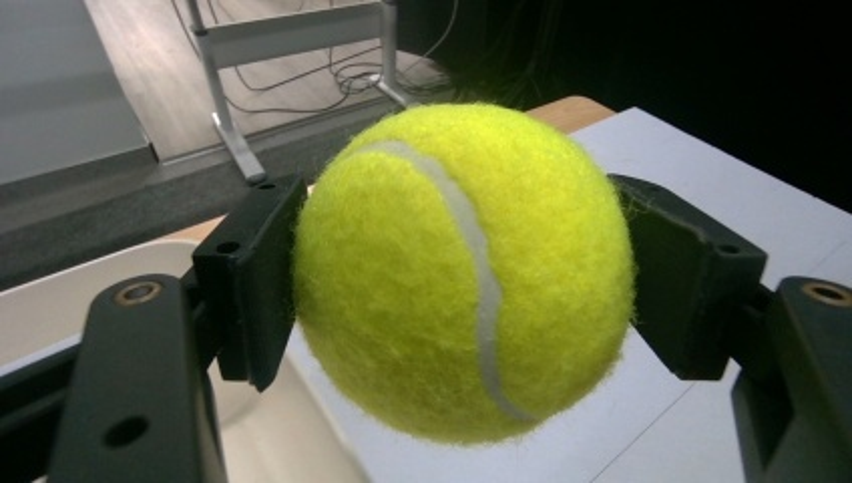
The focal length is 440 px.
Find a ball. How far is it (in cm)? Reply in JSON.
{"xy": [463, 272], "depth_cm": 7.2}
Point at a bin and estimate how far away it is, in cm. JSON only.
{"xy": [63, 292], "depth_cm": 19.4}
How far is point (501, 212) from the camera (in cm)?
7.3
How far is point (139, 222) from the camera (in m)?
1.39
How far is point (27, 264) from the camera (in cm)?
125.2
